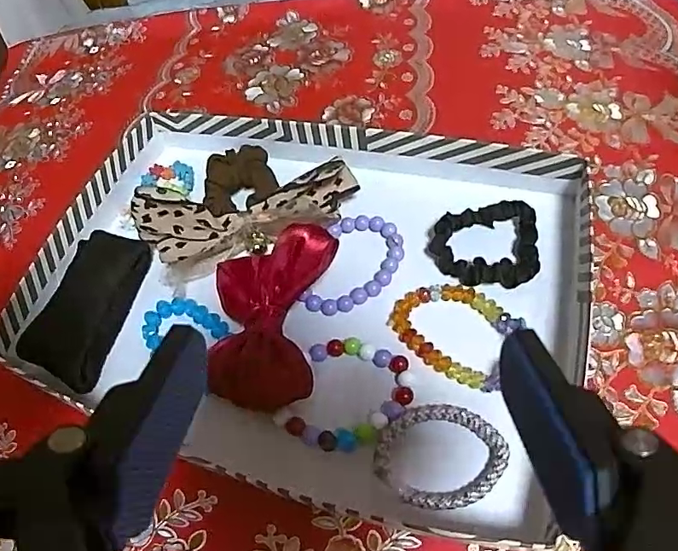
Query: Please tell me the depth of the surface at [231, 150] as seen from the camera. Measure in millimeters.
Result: approximately 377 millimeters
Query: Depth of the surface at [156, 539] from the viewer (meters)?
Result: approximately 0.239 meters
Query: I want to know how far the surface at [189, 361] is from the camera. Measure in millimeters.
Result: approximately 112 millimeters
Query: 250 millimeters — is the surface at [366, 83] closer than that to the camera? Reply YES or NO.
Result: NO
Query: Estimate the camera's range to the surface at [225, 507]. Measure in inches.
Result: approximately 9.7 inches
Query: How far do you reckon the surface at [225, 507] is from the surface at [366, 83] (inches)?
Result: approximately 13.8 inches
